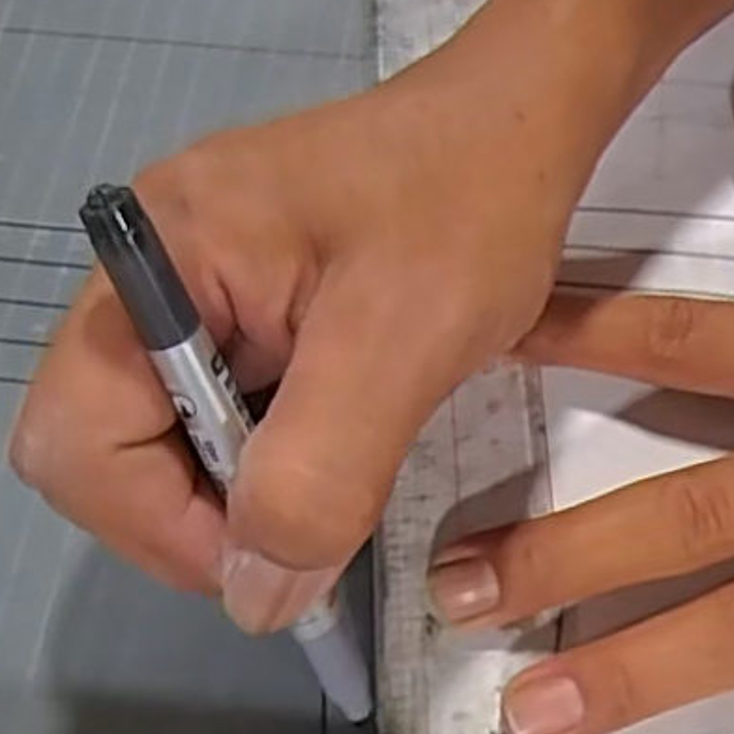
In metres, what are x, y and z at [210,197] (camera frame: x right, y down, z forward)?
(-0.027, -0.030, 0.191)

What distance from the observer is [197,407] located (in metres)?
0.188

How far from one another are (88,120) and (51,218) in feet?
0.101

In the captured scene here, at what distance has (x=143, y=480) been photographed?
188mm

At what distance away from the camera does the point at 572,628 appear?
9.55 inches

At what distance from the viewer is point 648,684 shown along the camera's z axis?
0.746ft

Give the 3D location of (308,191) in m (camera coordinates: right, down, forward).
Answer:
(-0.010, -0.031, 0.191)

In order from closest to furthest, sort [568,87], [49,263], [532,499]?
1. [568,87]
2. [532,499]
3. [49,263]

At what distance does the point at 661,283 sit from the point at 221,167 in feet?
0.410

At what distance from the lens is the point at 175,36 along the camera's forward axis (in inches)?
11.88

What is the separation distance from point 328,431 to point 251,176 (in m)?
0.048

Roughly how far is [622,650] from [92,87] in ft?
0.653

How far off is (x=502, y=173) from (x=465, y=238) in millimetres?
17

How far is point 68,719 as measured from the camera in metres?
0.245

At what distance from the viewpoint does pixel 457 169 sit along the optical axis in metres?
0.196

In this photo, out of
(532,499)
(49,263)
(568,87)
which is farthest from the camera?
(49,263)

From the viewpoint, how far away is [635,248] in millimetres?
272

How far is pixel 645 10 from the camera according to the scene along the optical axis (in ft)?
0.716

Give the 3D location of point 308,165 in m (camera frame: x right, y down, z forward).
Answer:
(-0.011, -0.036, 0.193)

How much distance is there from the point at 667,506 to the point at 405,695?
0.222 ft

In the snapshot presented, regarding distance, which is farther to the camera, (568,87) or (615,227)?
(615,227)

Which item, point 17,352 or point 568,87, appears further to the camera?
point 17,352
